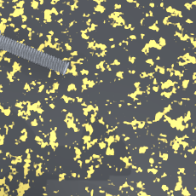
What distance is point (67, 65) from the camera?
0.23 metres

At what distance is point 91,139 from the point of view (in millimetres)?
238

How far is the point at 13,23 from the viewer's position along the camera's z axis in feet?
0.81

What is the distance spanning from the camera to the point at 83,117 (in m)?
0.24

